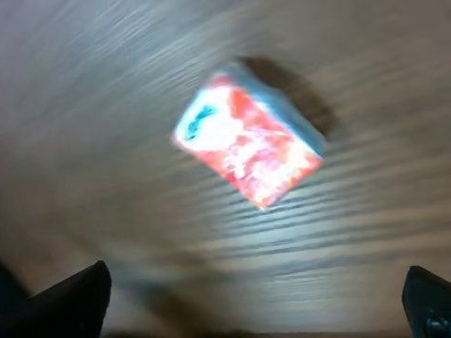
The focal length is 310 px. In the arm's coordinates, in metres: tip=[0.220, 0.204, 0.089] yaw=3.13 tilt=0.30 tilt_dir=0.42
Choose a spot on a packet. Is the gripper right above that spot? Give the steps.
Packet: pixel (248, 141)
Spot straight below the gripper: (295, 169)
Gap right in the picture ≈ -0.024 m
Gap up in the picture ≈ 0.012 m
Picture right, in the arm's axes = (cos(yaw), sin(yaw)) = (cos(3.13), sin(3.13)) = (-1.000, 0.012)
Picture up, in the arm's axes = (-sin(yaw), cos(yaw)) = (-0.012, -1.000)
Move = gap right · picture right + gap up · picture up = -0.024 · (-1.000, 0.012) + 0.012 · (-0.012, -1.000) = (0.024, -0.012) m
Target = tip + move = (0.220, 0.204) + (0.024, -0.012) = (0.244, 0.192) m
Length of the move = √(0.024² + (-0.012)²) = 0.027 m
Lined up (within 0.02 m)? 0.027 ≥ 0.02, so no
